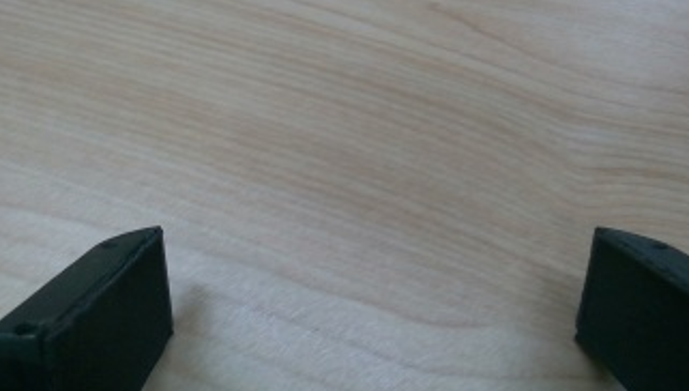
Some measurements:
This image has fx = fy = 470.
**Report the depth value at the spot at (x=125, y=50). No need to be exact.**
It's roughly 14 centimetres from the lens.

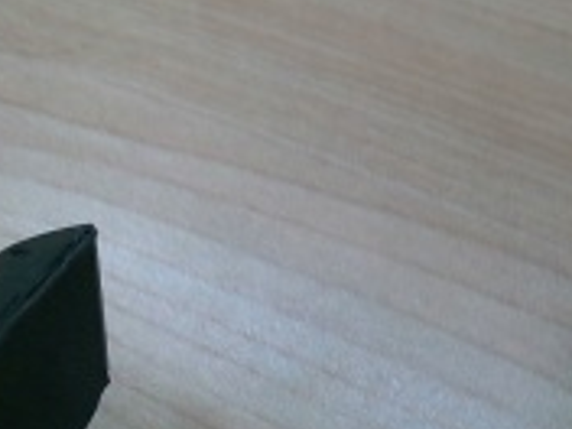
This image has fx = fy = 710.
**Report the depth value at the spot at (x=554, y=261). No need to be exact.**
It's roughly 12 centimetres from the lens.

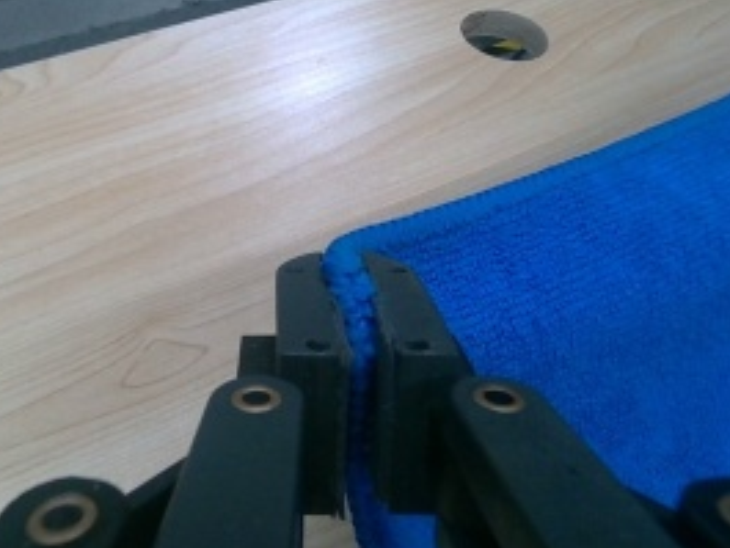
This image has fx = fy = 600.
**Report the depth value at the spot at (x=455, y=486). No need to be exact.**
It's roughly 7 centimetres from the lens.

